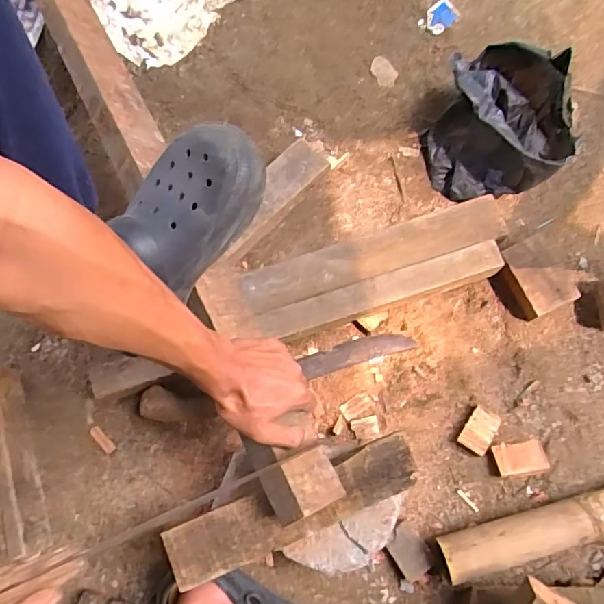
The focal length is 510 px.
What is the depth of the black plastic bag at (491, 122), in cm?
67.0
